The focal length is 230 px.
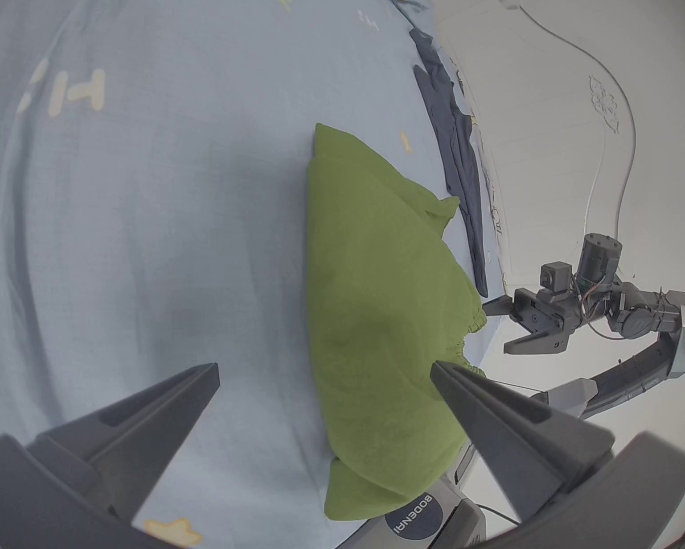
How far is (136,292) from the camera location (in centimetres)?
7.7

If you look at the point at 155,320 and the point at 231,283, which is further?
the point at 231,283

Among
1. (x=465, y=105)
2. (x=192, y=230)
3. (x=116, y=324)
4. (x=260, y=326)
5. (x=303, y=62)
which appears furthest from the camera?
(x=465, y=105)

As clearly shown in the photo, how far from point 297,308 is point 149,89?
152mm

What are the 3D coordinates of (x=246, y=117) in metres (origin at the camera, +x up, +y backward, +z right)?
(0.096, -0.115, -0.058)

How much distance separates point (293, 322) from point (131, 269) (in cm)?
9.2

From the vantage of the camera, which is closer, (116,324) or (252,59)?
(116,324)

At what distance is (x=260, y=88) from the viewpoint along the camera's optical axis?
121 mm

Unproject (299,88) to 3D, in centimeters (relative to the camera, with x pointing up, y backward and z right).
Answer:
(14.6, -14.6, -3.2)

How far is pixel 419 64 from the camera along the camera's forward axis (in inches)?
15.59

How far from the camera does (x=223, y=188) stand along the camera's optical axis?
0.107 metres

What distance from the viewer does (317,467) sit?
0.468ft

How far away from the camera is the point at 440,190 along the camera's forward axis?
13.84 inches

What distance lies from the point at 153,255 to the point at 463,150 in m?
0.639

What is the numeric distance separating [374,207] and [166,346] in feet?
0.442

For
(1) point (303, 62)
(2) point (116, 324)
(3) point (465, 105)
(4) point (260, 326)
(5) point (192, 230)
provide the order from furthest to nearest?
(3) point (465, 105) > (1) point (303, 62) > (4) point (260, 326) > (5) point (192, 230) > (2) point (116, 324)

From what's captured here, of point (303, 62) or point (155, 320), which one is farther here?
point (303, 62)

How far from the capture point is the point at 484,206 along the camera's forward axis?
25.91 inches

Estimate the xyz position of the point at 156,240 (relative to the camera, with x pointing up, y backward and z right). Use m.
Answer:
(0.014, -0.083, -0.083)

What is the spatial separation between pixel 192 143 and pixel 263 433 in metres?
0.166

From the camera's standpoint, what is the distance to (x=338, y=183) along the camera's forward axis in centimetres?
12.6

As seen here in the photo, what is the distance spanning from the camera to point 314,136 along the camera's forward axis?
15.6cm
